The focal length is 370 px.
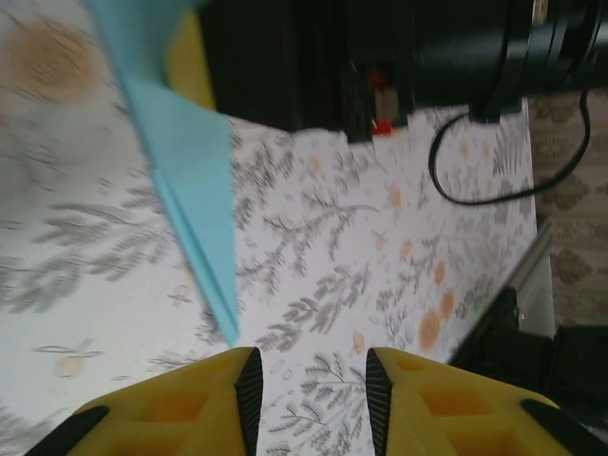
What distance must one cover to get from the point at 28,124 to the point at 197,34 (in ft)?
0.23

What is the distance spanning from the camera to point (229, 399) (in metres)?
0.07

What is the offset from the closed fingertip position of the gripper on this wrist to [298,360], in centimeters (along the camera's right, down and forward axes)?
(-0.7, 4.8, 13.7)

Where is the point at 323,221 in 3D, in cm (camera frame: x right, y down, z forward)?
(1.1, -0.4, 24.1)

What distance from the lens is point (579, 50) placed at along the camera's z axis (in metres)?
0.12

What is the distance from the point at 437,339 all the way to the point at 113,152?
12.81 inches

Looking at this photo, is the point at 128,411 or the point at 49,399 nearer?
the point at 128,411

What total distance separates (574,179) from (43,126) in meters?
0.68

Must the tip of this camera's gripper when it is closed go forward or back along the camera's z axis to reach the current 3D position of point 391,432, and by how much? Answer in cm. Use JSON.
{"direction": "back", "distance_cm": 2.3}

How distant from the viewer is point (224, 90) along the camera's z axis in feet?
0.44

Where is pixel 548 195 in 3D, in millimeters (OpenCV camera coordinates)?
(399, -55, 606)

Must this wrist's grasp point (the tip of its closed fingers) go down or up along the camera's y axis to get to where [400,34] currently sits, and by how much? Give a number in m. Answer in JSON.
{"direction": "up", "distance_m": 0.089}

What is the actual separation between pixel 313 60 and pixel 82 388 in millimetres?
155

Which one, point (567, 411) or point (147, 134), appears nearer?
point (147, 134)

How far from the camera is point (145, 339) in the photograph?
0.540ft

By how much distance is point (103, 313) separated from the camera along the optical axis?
152 mm

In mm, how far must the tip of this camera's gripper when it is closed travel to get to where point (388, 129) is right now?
78

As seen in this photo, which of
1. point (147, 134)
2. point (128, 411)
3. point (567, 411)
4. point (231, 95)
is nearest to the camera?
point (128, 411)

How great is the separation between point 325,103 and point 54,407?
15.5cm

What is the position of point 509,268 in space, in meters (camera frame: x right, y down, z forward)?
(0.272, 0.053, 0.495)

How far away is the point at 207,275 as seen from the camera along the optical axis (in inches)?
7.27

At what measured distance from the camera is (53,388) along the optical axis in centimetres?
14.1

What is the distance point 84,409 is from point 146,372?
113 mm

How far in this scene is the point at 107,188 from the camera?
5.95 inches

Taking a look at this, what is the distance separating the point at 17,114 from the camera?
0.426 ft

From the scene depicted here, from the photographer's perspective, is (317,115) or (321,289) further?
(321,289)

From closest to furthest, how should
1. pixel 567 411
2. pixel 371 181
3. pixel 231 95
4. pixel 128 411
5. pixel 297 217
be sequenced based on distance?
pixel 128 411, pixel 231 95, pixel 297 217, pixel 371 181, pixel 567 411
